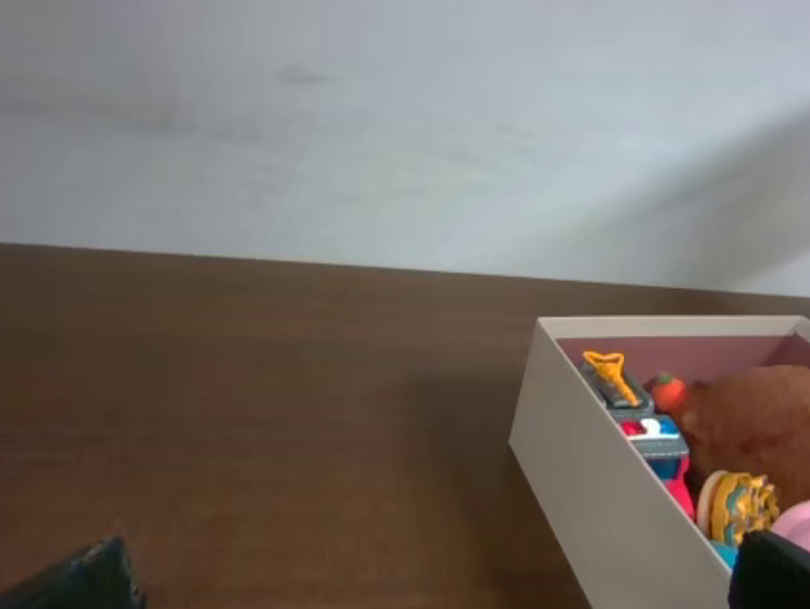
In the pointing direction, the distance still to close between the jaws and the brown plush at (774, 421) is 0.213 m.
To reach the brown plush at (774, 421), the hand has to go right.
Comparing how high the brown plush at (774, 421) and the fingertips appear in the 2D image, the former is higher.
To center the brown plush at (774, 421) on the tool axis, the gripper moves 0.180 m to the right and 0.111 m down.
